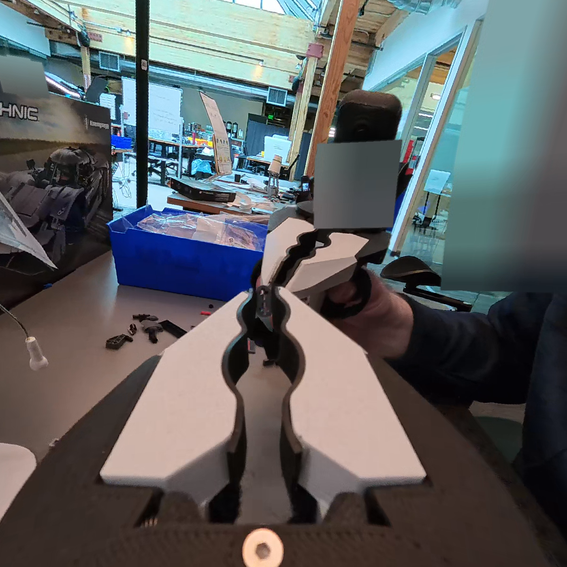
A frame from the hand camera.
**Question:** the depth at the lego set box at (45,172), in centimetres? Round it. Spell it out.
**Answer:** Forty-seven centimetres

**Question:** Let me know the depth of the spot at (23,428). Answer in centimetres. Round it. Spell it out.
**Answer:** Twenty-five centimetres

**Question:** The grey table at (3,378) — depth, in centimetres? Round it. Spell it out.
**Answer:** Thirty centimetres

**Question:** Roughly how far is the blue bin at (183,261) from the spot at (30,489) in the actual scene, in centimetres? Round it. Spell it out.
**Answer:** Fifty centimetres

